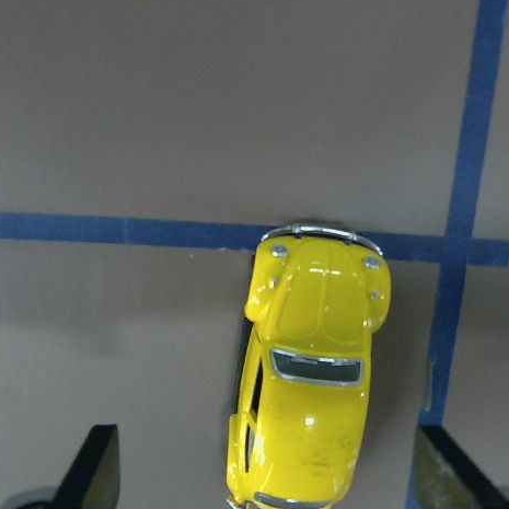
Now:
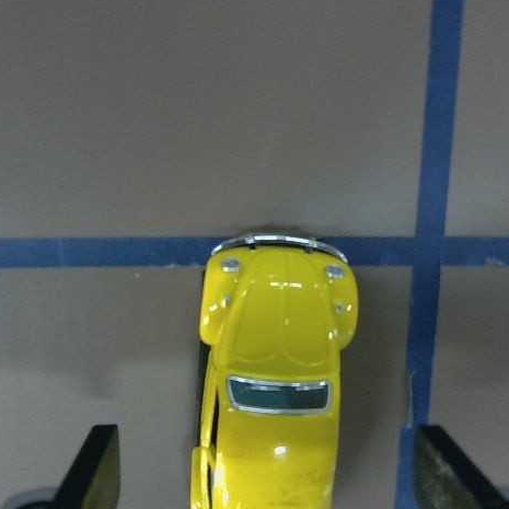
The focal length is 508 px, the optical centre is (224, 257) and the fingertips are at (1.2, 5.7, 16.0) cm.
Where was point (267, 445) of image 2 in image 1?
[304, 410]
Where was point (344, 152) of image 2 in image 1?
[386, 156]
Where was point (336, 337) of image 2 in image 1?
[369, 321]
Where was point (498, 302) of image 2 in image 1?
out of view
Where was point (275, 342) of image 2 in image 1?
[315, 321]
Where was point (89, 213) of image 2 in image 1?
[153, 197]
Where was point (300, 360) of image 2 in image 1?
[336, 339]
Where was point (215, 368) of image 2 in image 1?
[259, 341]
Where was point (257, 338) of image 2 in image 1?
[299, 317]
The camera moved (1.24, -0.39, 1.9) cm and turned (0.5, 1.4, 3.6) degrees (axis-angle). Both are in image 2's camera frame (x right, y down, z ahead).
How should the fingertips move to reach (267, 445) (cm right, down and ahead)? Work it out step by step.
In image 1: (304, 410)
Lens distortion: small
With the camera's turn undone = (304, 410) rotated by (-0.5, -1.4, -3.6) degrees = (301, 409)
Parallax in y = 409 - 445 = -36 px
Pixels from centre = 409 - 257 = 152 px
Depth = (focal length · move down - pixels from centre · move ahead) / parallax = (508 · (-0.39) - 152 · 1.9) / (-36) = (-198.12 - 288.8) / (-36) = -486.92 / (-36) = 13.5 cm
Right of the camera = (x - centre x) · depth / focal length = (267 - 224) · 13.5 / 508 = 1.1 cm
Down from the camera = (y - centre y) · depth / focal length = (445 - 257) · 13.5 / 508 = 5.0 cm
Offset = (right, down, depth) - fingertips = (1.1, 5.0, 13.5) - (1.2, 5.7, 16.0) = (-0.1, -0.7, -2.5) cm
If I closed now, would that point be between the fingertips? maybe
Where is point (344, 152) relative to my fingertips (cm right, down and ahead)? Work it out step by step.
In image 1: (386, 156)
Lens distortion: small
With the camera's turn undone = (386, 156) rotated by (-0.5, -1.4, -3.6) degrees = (366, 152)
Parallax in x = 366 - 344 = 22 px
Pixels from centre = 366 - 224 = 142 px
Depth = (focal length · move right - pixels from centre · move ahead) / parallax = (508 · 1.24 - 142 · 1.9) / 22 = (629.92 - 269.8) / 22 = 360.12 / 22 = 16.4 cm
Right of the camera = (x - centre x) · depth / focal length = (344 - 224) · 16.4 / 508 = 3.9 cm
Down from the camera = (y - centre y) · depth / focal length = (152 - 257) · 16.4 / 508 = -3.4 cm
Offset = (right, down, depth) - fingertips = (3.9, -3.4, 16.4) - (1.2, 5.7, 16.0) = (2.7, -9.1, 0.4) cm
If I closed now, would that point be between the fingertips? no
